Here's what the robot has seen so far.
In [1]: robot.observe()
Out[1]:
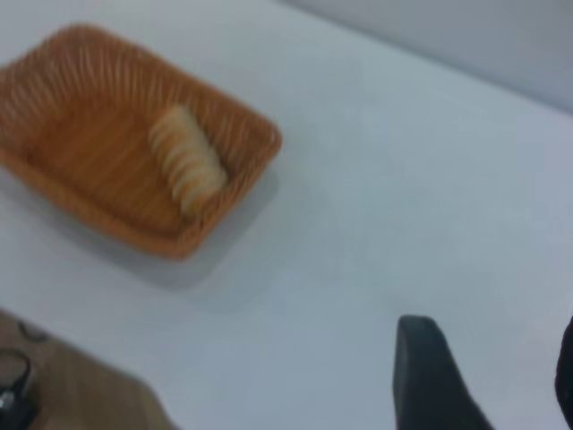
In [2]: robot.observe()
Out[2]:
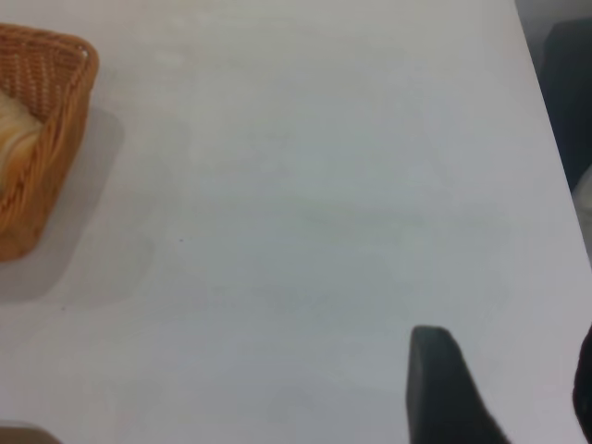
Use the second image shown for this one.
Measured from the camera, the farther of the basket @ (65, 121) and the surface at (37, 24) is the surface at (37, 24).
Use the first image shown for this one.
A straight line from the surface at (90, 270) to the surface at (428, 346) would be 52 centimeters long.
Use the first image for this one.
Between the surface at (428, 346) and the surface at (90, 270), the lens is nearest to the surface at (428, 346).
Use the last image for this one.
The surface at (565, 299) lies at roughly 47 centimeters from the camera.
